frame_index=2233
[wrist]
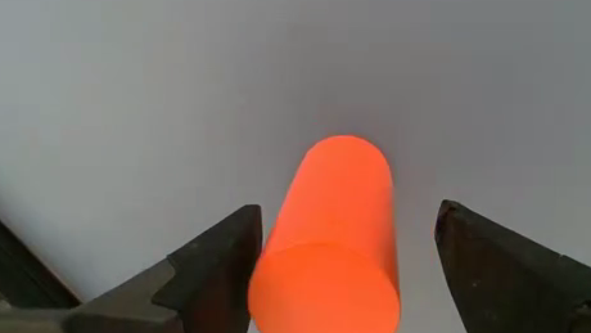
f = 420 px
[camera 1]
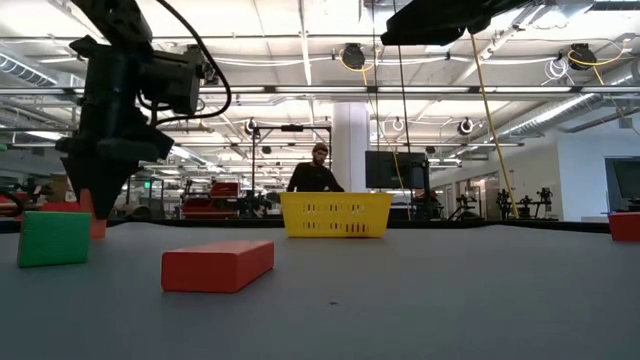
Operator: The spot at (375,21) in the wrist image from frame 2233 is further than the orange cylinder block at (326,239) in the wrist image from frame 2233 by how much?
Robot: Approx. 4.8 centimeters
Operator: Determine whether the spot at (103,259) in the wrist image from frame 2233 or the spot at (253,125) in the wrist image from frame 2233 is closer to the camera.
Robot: The spot at (253,125) in the wrist image from frame 2233
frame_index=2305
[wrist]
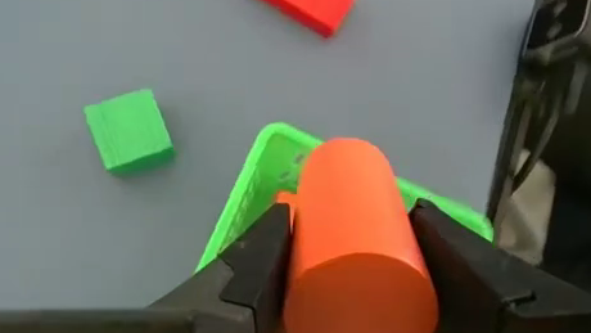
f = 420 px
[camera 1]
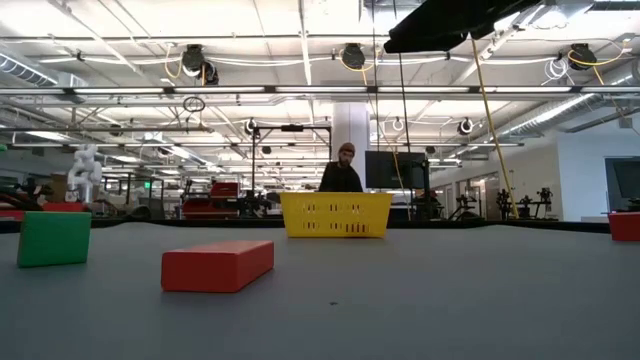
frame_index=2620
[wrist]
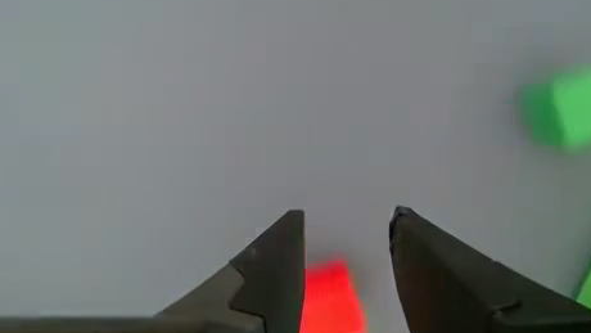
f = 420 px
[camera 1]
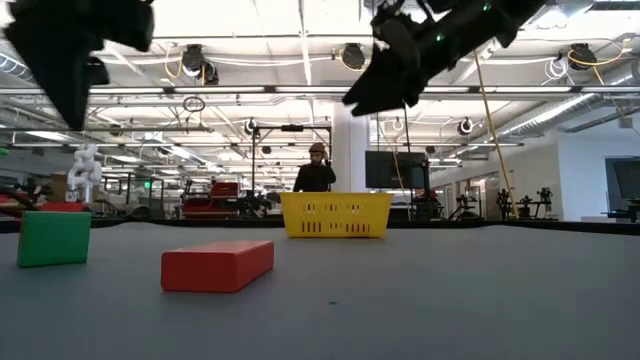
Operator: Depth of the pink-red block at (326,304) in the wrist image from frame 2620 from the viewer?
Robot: Approx. 22.0 centimeters
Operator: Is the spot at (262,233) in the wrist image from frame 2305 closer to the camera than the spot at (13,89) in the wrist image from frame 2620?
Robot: Yep
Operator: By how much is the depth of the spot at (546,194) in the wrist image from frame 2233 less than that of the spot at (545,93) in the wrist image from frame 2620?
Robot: 6.3 centimeters
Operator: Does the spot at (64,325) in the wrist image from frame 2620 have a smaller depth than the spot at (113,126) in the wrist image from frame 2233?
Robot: Yep
